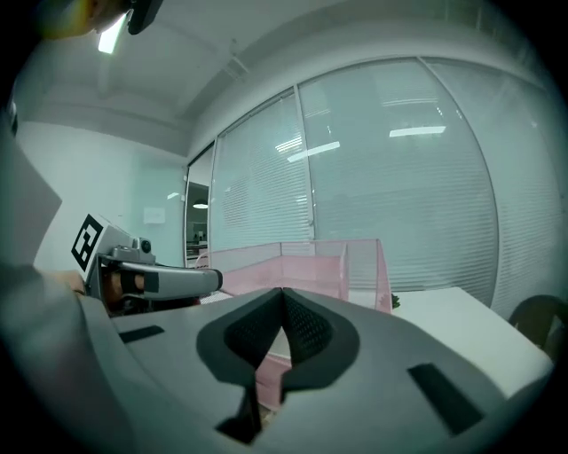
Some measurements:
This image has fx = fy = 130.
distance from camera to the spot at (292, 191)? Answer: Around 83.2 cm.
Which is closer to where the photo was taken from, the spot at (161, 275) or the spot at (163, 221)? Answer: The spot at (161, 275), by the look of it.
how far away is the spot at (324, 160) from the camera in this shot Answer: Roughly 73.1 cm from the viewpoint.
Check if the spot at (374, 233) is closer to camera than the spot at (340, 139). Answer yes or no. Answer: yes
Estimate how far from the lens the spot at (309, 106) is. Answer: Close to 77.9 cm.
